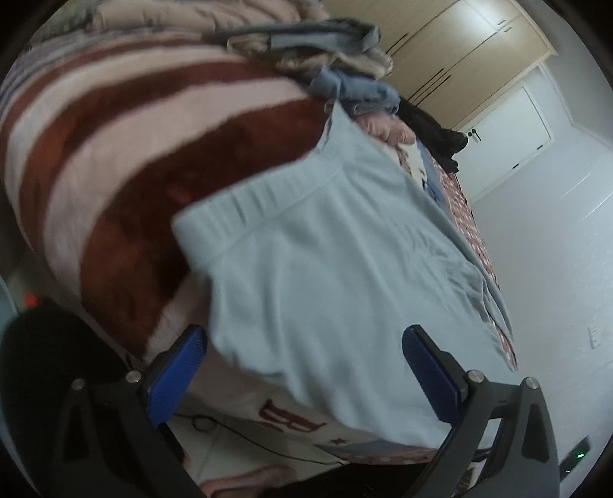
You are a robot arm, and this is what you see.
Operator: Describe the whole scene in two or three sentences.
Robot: A gripper with dark, blue-padded fingers faces a bed where a light grey-blue garment lies draped over the edge. The bed has a brown and cream striped blanket, and folded clothes are stacked further back. Pale wooden cupboards, a white door and a plain light wall are in the background.
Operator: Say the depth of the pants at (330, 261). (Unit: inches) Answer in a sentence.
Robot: That's 5.9 in.
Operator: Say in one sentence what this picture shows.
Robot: A light grey-blue garment is spread over a bed with a striped blanket, with piles of folded clothes behind it and two gripper fingers in the foreground.
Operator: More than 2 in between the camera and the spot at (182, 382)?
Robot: yes
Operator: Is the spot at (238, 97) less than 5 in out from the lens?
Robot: no
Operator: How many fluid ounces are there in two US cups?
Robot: 16 fluid ounces
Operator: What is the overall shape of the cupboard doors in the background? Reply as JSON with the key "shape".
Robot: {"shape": "rectangular"}
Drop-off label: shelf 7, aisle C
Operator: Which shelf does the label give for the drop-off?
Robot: The label gives shelf 7.
